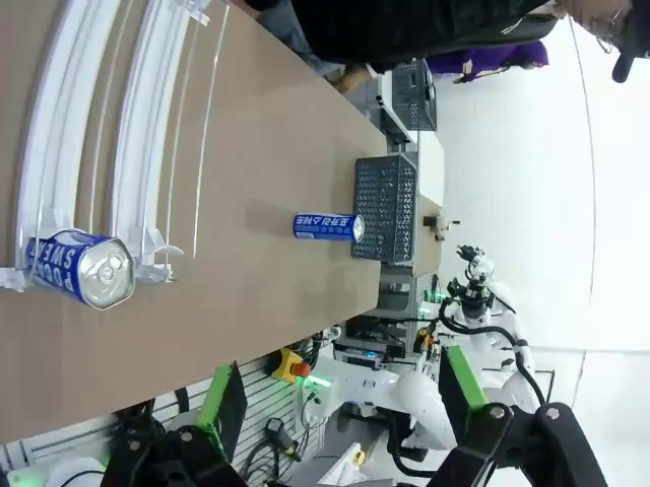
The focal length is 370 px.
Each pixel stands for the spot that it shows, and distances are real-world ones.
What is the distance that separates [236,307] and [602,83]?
5.76 m

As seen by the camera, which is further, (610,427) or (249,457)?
(610,427)

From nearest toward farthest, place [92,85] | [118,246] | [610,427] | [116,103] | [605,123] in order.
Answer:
[118,246] → [92,85] → [116,103] → [610,427] → [605,123]

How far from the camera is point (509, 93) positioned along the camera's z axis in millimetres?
4377

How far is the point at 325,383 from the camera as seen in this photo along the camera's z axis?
3.459 ft

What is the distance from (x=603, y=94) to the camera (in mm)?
3773

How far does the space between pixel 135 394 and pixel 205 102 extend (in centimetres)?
40.6

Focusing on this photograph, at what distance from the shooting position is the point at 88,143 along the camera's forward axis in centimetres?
31.6

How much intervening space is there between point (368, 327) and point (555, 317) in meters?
2.56

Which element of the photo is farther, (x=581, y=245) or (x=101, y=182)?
(x=581, y=245)

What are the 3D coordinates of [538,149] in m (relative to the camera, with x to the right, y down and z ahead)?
(2.740, -1.496, 4.199)

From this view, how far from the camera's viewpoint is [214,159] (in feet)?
1.65

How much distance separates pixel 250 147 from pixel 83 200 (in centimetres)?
30.9

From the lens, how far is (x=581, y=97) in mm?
3934

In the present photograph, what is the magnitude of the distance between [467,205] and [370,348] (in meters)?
2.56

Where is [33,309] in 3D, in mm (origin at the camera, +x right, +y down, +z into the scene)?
(-295, 47, 274)

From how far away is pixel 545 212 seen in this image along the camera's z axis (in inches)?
162.33

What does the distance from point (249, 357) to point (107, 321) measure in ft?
0.98

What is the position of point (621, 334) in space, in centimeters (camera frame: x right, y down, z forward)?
(351.9, 88.1, 344.4)

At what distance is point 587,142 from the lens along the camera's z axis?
12.793 feet

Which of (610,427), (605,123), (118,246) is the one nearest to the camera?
(118,246)

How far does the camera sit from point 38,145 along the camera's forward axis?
10.14 inches

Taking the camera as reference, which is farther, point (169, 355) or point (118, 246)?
point (169, 355)
